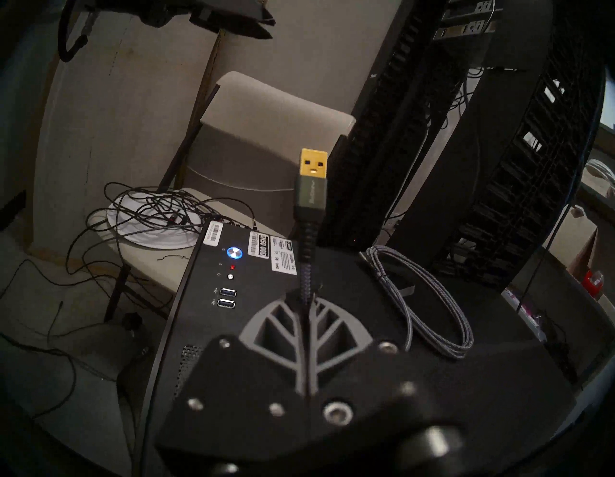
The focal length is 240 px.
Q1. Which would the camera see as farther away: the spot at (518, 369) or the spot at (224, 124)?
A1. The spot at (224, 124), by depth.

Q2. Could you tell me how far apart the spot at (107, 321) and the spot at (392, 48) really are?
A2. The distance is about 144.4 cm.

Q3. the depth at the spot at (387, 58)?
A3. I'd say 79.8 cm.

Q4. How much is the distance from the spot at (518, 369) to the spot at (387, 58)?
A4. About 101.0 cm, straight-line.

